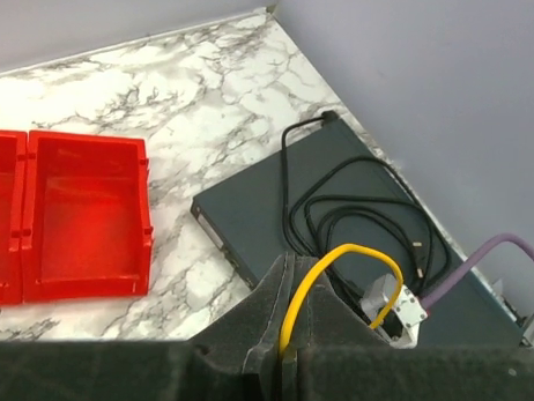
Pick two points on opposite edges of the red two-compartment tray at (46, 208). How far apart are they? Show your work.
Real size ~ 18.1 cm
Edge pixels: (49, 132), (49, 299)
Apparent size = 299 - 132 = 167 px
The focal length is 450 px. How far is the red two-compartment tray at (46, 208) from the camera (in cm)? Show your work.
Distance from the camera = focal length * real size / apparent size = 450 * 18.1 / 167 = 48.8 cm
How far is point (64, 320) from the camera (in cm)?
49.1
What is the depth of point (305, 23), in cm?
85.3
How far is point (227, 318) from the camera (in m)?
0.092
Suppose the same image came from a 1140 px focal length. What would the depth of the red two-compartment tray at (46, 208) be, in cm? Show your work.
Distance from the camera = focal length * real size / apparent size = 1140 * 18.1 / 167 = 123.6 cm
